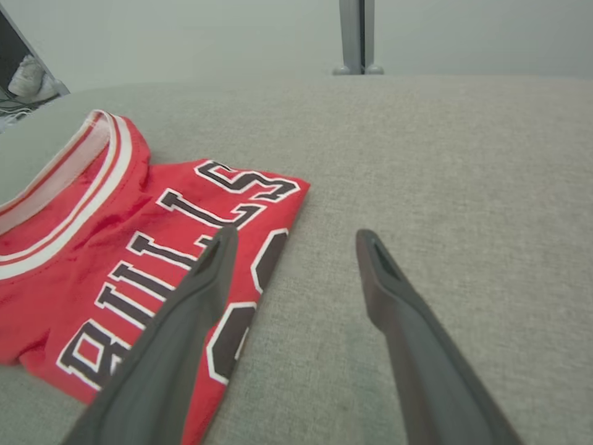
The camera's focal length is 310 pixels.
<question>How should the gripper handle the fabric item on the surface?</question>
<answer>Pinch an edge and lift gently.</answer>
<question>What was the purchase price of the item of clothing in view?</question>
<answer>The photo cannot show that.</answer>
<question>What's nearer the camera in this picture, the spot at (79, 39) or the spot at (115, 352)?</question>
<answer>spot at (115, 352)</answer>
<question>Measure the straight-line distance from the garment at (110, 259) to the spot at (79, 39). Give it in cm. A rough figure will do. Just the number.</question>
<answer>99</answer>
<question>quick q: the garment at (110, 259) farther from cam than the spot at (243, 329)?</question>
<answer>Yes.</answer>
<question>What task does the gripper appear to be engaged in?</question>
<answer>Possibly folding or picking up clothing.</answer>
